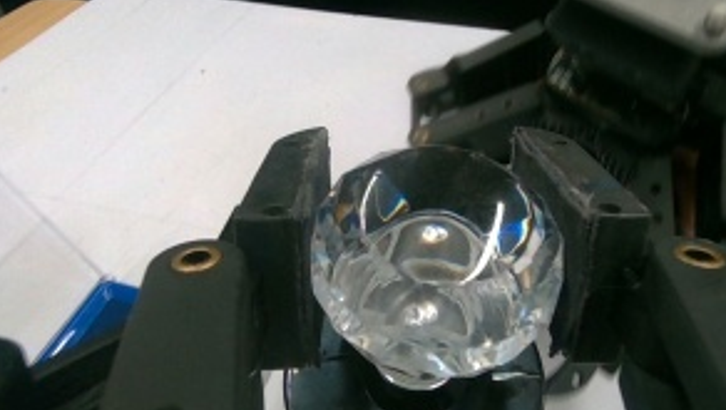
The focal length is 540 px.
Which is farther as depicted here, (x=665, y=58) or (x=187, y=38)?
(x=187, y=38)

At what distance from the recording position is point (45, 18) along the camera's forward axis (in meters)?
0.544

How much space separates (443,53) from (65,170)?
0.290 metres

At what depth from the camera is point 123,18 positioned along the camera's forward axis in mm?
501

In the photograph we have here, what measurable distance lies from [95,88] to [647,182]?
15.54 inches

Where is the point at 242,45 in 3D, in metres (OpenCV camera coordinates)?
(-0.101, -0.134, 0.462)

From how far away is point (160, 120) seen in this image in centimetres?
38.8

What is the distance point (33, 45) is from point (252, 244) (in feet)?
1.600

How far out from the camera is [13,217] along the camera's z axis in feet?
0.805

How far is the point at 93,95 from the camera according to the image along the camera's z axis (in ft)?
1.351

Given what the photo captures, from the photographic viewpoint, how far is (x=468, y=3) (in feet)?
2.440

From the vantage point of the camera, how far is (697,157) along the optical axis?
0.175 meters

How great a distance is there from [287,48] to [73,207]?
215 millimetres

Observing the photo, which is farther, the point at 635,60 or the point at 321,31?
the point at 321,31

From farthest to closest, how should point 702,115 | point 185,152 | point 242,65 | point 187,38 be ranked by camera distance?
point 187,38 → point 242,65 → point 185,152 → point 702,115

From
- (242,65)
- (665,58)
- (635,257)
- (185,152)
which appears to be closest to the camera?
(635,257)

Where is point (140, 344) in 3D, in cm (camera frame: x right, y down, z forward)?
(-2.5, 1.6, 6.1)

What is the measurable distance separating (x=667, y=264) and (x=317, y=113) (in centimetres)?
33.6

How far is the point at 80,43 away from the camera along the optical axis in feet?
1.540

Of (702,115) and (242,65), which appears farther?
(242,65)

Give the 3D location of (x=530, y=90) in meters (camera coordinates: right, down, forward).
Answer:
(0.060, -0.041, 0.189)

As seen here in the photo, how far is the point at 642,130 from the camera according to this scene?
16.7 cm
